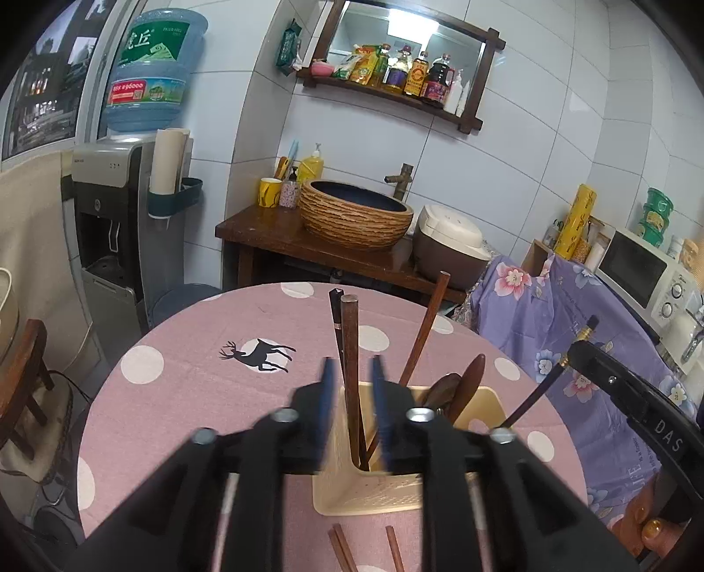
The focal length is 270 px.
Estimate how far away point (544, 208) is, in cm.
103.0
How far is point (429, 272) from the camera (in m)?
0.751
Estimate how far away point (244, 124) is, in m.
0.649
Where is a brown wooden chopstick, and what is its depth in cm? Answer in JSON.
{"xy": [351, 352], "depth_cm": 11.6}
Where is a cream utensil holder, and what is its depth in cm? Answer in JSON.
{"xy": [365, 497], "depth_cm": 16.8}
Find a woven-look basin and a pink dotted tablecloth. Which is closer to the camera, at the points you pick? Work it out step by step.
Woven-look basin: pixel (357, 215), depth: about 71.6 cm
Pink dotted tablecloth: pixel (176, 396), depth: about 26.7 cm
Compare the depths: 26.7 < 71.6
Closer: pink dotted tablecloth
